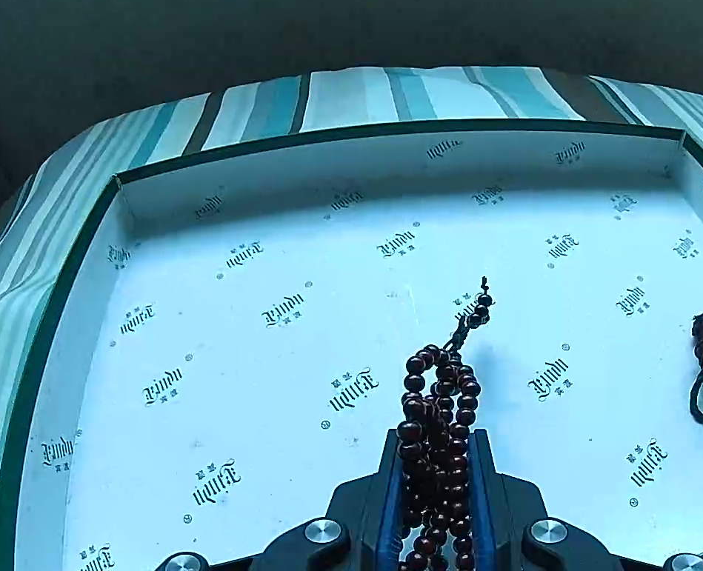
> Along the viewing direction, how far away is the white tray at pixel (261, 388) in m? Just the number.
0.17
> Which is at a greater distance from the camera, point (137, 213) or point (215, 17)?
point (215, 17)
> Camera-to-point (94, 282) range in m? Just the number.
0.20
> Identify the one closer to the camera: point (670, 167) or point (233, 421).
point (233, 421)
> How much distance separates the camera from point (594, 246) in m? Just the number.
0.20
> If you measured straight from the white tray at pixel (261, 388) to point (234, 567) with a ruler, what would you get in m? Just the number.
0.10
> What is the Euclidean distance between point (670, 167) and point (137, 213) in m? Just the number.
0.31
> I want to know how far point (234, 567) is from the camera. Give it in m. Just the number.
0.07
